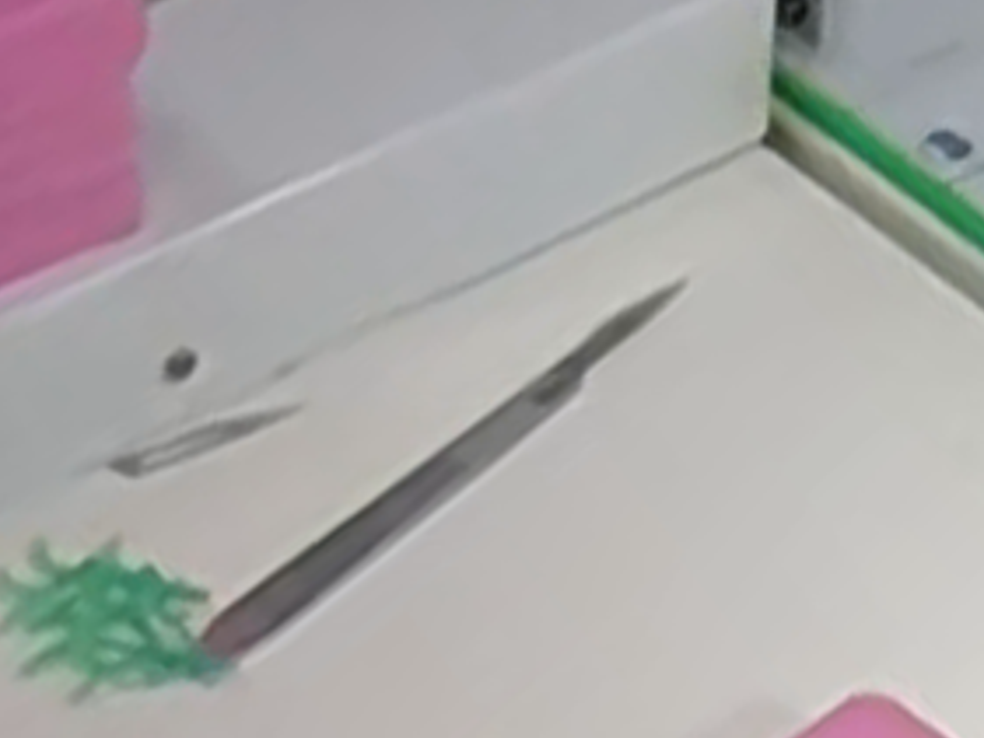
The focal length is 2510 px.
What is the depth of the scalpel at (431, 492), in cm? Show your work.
Opposite edges: (202, 650), (682, 287)
Actual size ≈ 11.7 cm
Size in the image = √((682 - 202)² + (650 - 287)²) = 602 px
Distance from the camera = focal length × actual size / size in the image = 2510 × 11.7 / 602 = 48.8 cm
